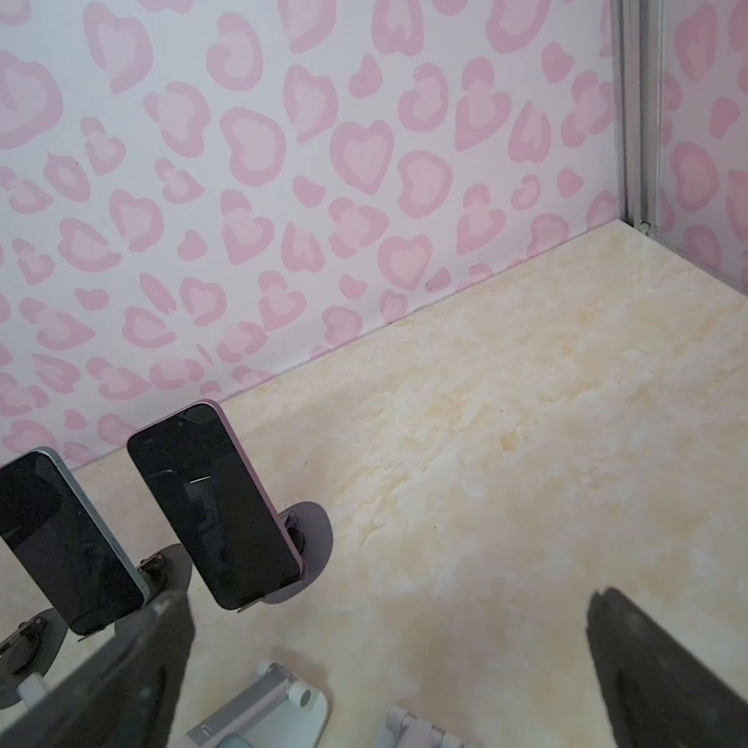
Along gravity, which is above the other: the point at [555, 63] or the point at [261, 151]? point at [261, 151]
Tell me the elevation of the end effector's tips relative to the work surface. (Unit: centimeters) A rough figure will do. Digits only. 21
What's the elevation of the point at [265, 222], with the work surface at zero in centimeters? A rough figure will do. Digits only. 17
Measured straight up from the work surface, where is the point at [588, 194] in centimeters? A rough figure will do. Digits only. 3
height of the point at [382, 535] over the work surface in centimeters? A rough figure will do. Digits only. 0
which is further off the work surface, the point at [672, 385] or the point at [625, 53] point at [625, 53]
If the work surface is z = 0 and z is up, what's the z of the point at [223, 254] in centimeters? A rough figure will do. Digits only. 16
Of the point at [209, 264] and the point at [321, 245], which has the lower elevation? point at [321, 245]
